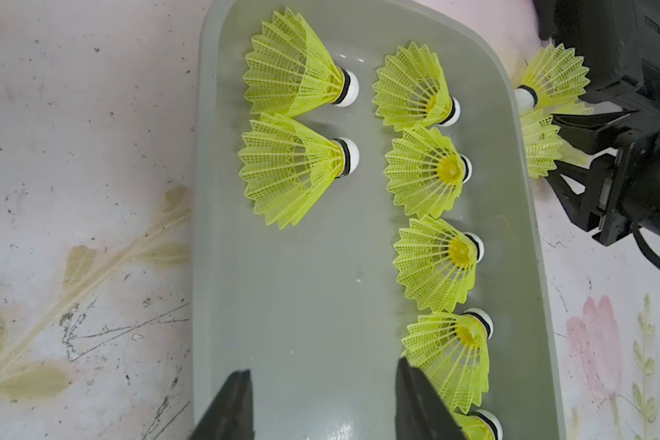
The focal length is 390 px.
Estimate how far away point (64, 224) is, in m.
0.202
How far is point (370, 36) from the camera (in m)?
0.295
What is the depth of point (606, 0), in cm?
44.8
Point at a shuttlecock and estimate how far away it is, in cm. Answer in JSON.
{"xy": [293, 77], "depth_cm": 23.2}
